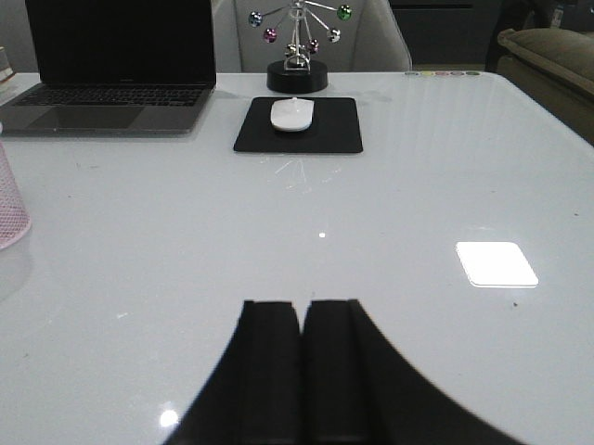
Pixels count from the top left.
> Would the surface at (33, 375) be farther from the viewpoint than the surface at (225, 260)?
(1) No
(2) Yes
1
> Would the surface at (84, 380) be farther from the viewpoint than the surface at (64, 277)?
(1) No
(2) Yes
1
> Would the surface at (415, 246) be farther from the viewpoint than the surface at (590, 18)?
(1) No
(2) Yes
1
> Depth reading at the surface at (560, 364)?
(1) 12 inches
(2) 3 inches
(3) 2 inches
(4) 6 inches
1
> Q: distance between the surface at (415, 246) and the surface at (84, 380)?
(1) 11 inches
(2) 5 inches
1
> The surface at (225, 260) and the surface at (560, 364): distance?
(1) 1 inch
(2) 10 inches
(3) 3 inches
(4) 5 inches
2
